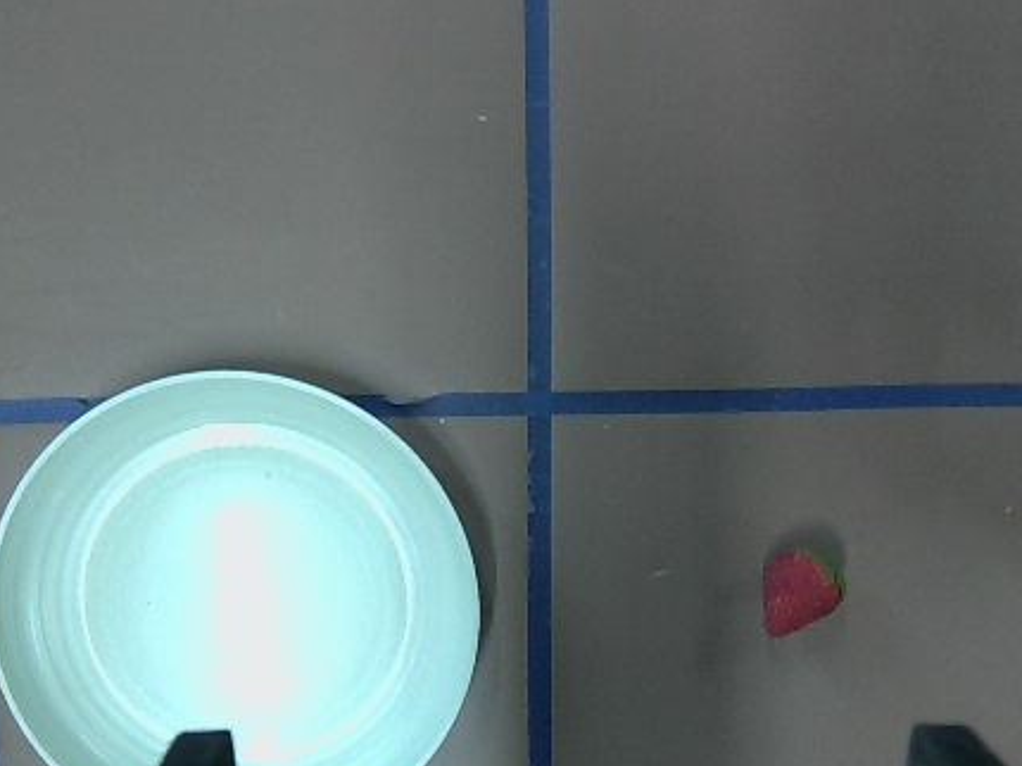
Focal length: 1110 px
Width across the red strawberry, please.
Around 3.3 cm across.
Give me the depth of the red strawberry.
Close to 45.8 cm.
Now find how far the red strawberry seen at (799, 584) is from the plate seen at (224, 553).
It comes to 23.9 cm.
how far away is the plate from the camera in this shot
About 46.4 cm from the camera.
